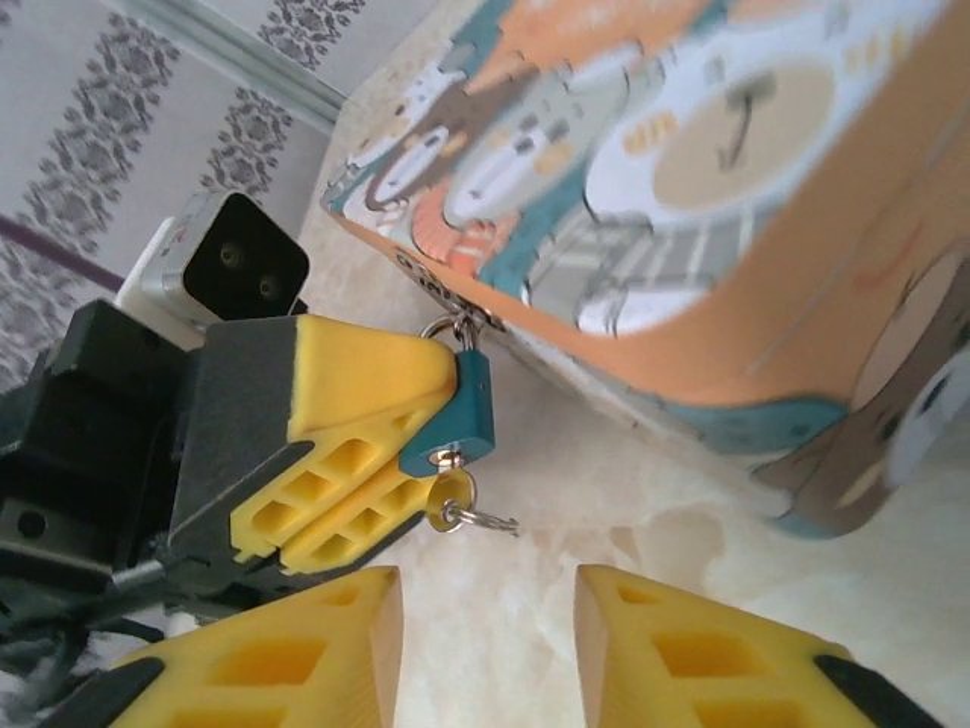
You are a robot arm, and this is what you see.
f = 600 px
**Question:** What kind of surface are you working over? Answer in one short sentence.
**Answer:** It is a pale, cream-coloured surface with a faint marbled look.

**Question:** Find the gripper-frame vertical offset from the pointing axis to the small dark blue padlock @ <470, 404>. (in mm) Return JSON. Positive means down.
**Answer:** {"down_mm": -6}

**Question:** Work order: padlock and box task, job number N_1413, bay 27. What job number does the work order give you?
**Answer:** Job number N_1413

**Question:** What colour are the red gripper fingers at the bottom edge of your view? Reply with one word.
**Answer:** Yellow

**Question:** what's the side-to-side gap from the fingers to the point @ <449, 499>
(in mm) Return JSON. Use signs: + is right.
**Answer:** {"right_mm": -9}

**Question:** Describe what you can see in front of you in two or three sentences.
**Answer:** A box decorated with cartoon animals sits on a pale surface, and a small teal padlock hangs at its clasp. A second yellow and black gripper, with a camera mounted behind it, is at the padlock, which has a key and ring in it. The fingers of my own gripper are at the bottom of the view, and a grey patterned wall is behind.

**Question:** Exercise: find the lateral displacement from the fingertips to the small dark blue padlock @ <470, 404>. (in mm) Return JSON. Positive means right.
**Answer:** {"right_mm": -4}

